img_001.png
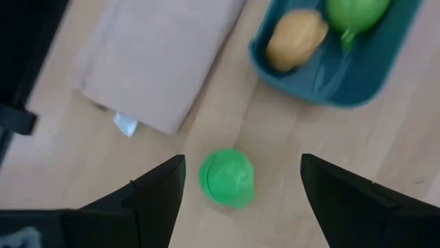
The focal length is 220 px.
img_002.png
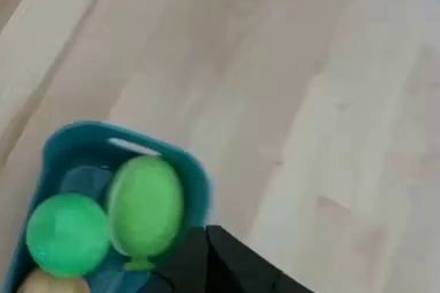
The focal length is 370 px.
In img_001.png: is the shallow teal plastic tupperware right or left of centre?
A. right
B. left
A. right
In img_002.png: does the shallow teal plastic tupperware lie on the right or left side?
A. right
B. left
B. left
